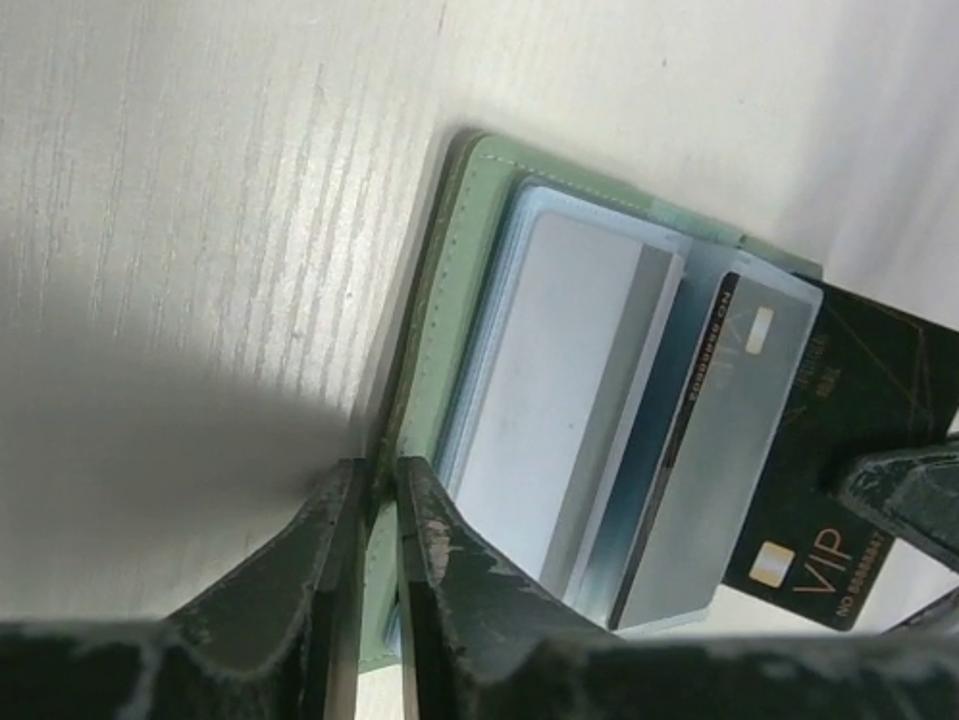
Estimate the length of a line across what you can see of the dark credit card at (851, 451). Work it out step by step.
Actual size: about 8.3 cm
Endpoints: (793, 612), (903, 311)
Apparent size = sqrt((903 - 793)^2 + (612 - 311)^2) = 320 px
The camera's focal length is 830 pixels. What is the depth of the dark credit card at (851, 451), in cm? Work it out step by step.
Distance from the camera = focal length * actual size / apparent size = 830 * 8.3 / 320 = 21.5 cm
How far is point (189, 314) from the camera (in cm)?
11.7
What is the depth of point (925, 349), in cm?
20.8
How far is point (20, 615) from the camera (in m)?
0.12
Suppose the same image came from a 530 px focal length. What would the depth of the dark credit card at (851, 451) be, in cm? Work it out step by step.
Distance from the camera = focal length * actual size / apparent size = 530 * 8.3 / 320 = 13.7 cm
